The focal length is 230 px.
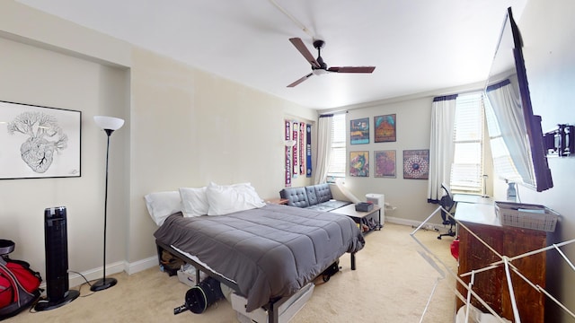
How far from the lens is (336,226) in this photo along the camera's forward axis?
8.27ft

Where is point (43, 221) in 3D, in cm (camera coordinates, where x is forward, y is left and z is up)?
(239, 251, -62)

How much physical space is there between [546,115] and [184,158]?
3643 mm

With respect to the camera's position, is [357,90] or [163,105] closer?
[163,105]

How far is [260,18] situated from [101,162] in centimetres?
247

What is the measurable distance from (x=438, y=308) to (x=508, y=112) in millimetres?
1827

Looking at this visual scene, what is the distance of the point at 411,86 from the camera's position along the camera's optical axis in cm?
423

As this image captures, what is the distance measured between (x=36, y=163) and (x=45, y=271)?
109 cm

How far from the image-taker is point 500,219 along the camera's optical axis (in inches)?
59.2

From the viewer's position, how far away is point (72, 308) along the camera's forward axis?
7.03ft

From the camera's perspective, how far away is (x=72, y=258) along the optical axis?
2.55 m

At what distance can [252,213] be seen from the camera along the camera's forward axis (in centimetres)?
306

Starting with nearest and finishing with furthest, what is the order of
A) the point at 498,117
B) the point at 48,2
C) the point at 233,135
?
the point at 498,117
the point at 48,2
the point at 233,135

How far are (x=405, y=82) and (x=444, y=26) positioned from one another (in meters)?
1.70

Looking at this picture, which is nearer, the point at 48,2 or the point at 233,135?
the point at 48,2

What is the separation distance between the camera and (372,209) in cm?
436

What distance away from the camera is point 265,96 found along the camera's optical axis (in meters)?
4.65

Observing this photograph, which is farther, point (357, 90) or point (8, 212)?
point (357, 90)

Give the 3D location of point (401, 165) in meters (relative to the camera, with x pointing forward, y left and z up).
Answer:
(4.90, -2.40, -0.09)

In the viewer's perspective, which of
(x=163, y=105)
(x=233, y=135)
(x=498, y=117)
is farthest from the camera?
(x=233, y=135)

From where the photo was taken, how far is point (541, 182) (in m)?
1.03

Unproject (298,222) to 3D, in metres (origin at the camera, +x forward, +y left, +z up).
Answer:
(2.60, -0.13, -0.68)

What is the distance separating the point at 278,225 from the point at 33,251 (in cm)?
248
